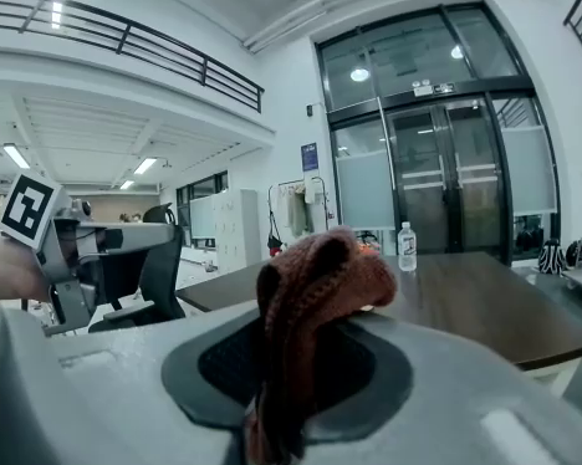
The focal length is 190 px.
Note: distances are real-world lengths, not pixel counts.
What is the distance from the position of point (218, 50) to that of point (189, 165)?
288.2 cm

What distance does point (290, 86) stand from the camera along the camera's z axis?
108.41 inches

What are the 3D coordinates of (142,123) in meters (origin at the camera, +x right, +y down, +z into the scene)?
(-2.231, -1.541, 2.074)

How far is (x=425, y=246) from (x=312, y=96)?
2.908m

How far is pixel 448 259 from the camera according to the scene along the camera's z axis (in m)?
0.702

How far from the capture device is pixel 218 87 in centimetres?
233.3

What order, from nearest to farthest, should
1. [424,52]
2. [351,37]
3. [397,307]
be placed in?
[397,307] < [424,52] < [351,37]

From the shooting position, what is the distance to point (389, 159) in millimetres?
2373

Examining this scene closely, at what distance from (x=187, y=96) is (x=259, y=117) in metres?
1.286

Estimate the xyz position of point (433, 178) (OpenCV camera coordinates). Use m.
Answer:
(1.954, -0.686, 2.142)

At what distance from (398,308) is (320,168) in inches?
101.25

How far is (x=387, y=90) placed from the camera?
223.9 centimetres

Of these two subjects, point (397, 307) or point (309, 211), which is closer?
point (397, 307)

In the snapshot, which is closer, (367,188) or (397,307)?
(397,307)

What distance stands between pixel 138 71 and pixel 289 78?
8.145 ft

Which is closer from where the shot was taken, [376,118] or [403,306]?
[403,306]

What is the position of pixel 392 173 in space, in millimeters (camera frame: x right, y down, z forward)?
(1441, -805, 2386)

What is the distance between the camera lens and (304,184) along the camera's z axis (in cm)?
266.5

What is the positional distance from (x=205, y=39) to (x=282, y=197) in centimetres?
301.2

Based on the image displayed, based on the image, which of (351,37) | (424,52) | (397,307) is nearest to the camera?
(397,307)

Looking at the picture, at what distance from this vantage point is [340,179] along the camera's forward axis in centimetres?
290.3

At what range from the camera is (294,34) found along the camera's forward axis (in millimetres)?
2468

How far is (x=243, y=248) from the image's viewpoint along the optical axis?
327.9 cm
